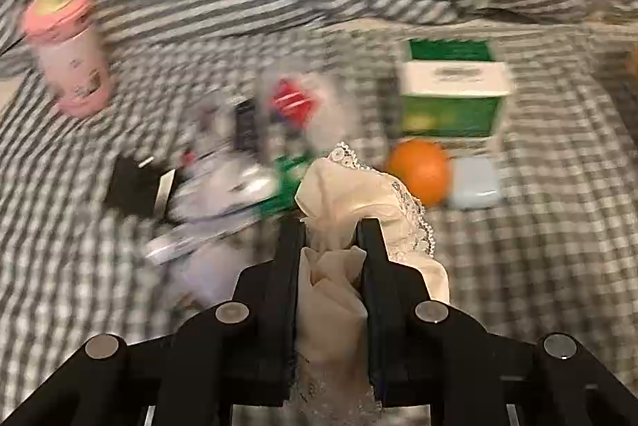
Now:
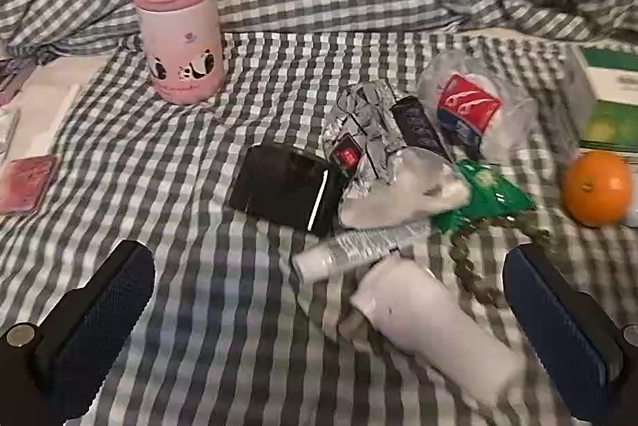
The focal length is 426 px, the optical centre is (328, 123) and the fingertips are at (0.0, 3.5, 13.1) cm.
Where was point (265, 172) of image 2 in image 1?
[124, 178]
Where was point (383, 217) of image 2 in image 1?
[204, 210]
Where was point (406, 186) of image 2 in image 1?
[214, 185]
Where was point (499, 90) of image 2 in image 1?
[321, 90]
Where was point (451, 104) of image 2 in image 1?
[278, 106]
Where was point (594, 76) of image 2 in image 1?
[411, 71]
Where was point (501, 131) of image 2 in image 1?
[328, 125]
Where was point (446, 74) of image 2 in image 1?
[278, 78]
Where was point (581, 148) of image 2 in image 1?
[404, 137]
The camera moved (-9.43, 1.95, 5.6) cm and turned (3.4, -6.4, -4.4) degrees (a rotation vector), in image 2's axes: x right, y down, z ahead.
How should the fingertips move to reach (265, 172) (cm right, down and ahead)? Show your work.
In image 1: (124, 178)
Lens distortion: too large to triangulate
Depth ≈ 27.6 cm
Right of the camera = (x − centre x) × depth ÷ focal length = (265 − 328) × 27.6 ÷ 426 = -4.1 cm
Down from the camera = (y − centre y) × depth ÷ focal length = (172 − 123) × 27.6 ÷ 426 = 3.2 cm
Offset = (right, down, depth) − fingertips = (-4.1, 3.2, 27.6) − (0.0, 3.5, 13.1) = (-4.1, -0.3, 14.5) cm
Between the fingers? no
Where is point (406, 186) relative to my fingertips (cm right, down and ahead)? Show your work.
In image 1: (214, 185)
Lens distortion: small
With the camera's turn undone = (214, 185) rotated by (-3.4, 6.4, 4.4) degrees = (258, 202)
Parallax in x = 258 − 406 = -148 px
Pixels from centre = 258 − 328 = -70 px
Depth = (focal length × move right − pixels from centre × move ahead) ÷ parallax = (426 × (-9.43) − (-70) × 5.6) ÷ (-148) = (-4017.18 − (-392)) ÷ (-148) = -3625.18 ÷ (-148) = 24.5 cm
Right of the camera = (x − centre x) × depth ÷ focal length = (406 − 328) × 24.5 ÷ 426 = 4.5 cm
Down from the camera = (y − centre y) × depth ÷ focal length = (186 − 123) × 24.5 ÷ 426 = 3.6 cm
Offset = (right, down, depth) − fingertips = (4.5, 3.6, 24.5) − (0.0, 3.5, 13.1) = (4.5, 0.1, 11.4) cm
Between the fingers? no
